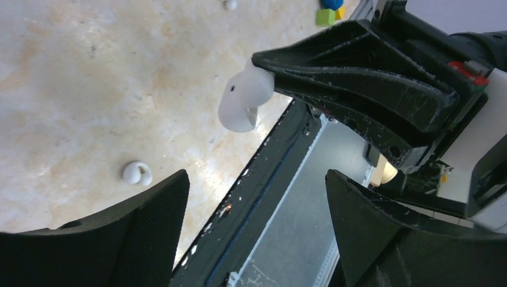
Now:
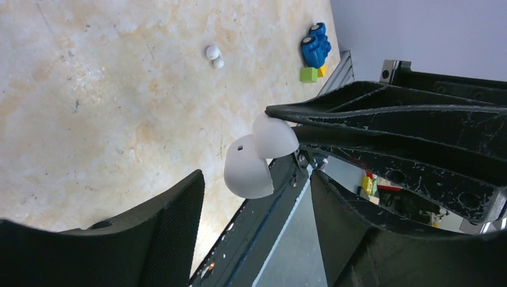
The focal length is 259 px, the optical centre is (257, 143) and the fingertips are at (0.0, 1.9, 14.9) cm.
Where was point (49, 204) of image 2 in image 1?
[79, 146]
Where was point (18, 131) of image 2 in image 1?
[42, 76]
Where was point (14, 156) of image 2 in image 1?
[43, 101]
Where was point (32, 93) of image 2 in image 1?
[49, 37]
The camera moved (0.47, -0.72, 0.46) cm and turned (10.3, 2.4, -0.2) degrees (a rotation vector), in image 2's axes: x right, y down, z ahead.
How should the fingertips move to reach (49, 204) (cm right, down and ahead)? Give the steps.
In image 1: (79, 146)
Lens distortion: small
Corrected for the turn = (79, 146) rotated by (-10.3, -2.4, 0.2) degrees = (59, 193)
Parallax in y = 193 - 204 = -11 px
Pixels from centre = 193 - 143 = 50 px
Depth = (focal length * move down - pixels from centre * move ahead) / parallax = (259 * (-0.72) - 50 * 0.46) / (-11) = (-186.48 - 23) / (-11) = -209.48 / (-11) = 19.0 cm
Right of the camera ~ -15.5 cm
Down from the camera ~ 4.5 cm
Offset = (right, down, depth) - fingertips = (-15.5, 4.5, 19.0) - (0.0, 1.9, 14.9) = (-15.5, 2.6, 4.1) cm
Between the fingers? no
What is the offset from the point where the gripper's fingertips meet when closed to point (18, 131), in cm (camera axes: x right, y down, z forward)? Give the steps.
In image 1: (42, 76)
Lens distortion: small
Corrected for the turn = (42, 76) rotated by (-10.3, -2.4, 0.2) degrees = (30, 122)
Parallax in x = 30 - 18 = 12 px
Pixels from centre = 30 - 257 = -227 px
Depth = (focal length * move right - pixels from centre * move ahead) / parallax = (259 * 0.47 - (-227) * 0.46) / 12 = (121.73 - (-104.42)) / 12 = 226.15 / 12 = 18.8 cm
Right of the camera ~ -17.6 cm
Down from the camera ~ -0.9 cm
Offset = (right, down, depth) - fingertips = (-17.6, -0.9, 18.8) - (0.0, 1.9, 14.9) = (-17.6, -2.8, 3.9) cm
Between the fingers? no
